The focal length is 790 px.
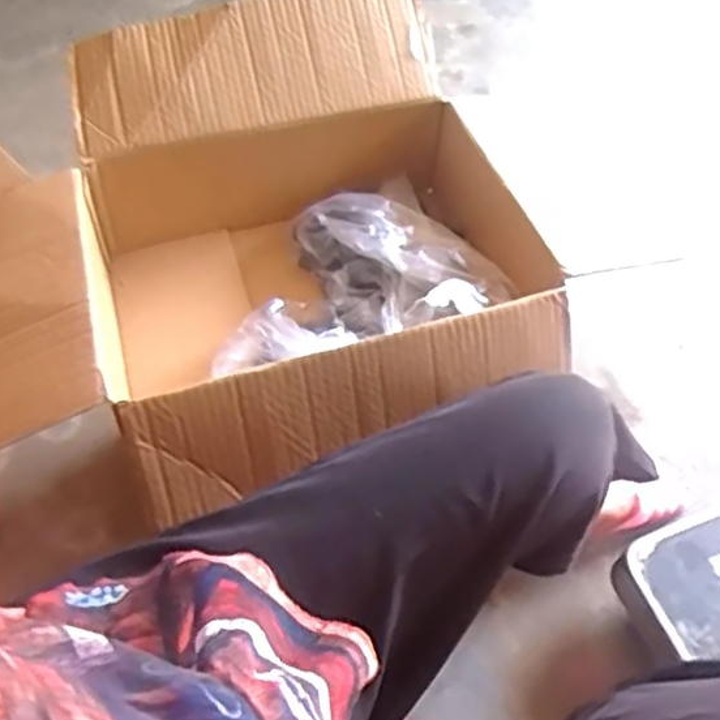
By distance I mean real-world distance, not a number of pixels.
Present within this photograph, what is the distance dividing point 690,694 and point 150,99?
0.658 m

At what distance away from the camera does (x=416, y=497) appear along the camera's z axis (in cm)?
48.9

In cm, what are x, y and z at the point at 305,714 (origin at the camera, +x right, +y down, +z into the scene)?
(-2.0, 12.7, 31.4)

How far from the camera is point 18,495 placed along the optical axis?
934 mm

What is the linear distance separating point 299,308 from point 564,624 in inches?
17.13

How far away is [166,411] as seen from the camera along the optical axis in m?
0.615

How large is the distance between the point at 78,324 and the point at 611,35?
4.147ft

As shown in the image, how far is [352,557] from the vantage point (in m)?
0.477

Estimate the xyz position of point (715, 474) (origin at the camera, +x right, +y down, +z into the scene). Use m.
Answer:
(0.428, 0.131, 0.989)

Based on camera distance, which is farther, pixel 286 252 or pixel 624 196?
pixel 624 196

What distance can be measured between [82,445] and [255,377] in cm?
41.5

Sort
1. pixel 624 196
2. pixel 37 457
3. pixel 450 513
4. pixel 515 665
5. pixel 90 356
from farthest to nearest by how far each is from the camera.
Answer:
pixel 624 196 > pixel 37 457 > pixel 515 665 > pixel 90 356 > pixel 450 513

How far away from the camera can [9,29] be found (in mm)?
1338

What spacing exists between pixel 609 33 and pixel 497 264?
38.30 inches

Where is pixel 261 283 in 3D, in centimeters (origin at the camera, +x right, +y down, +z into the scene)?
(-10.6, -8.5, 84.5)

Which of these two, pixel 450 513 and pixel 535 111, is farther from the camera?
pixel 535 111

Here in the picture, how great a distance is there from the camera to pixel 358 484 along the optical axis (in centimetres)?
49.2

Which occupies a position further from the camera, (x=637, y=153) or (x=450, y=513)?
(x=637, y=153)

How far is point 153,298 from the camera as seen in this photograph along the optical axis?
2.742 ft

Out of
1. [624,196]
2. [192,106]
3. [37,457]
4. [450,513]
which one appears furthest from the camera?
[624,196]

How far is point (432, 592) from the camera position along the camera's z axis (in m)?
0.494

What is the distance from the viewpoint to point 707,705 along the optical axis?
1.603 ft

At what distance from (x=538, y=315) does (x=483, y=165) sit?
181mm
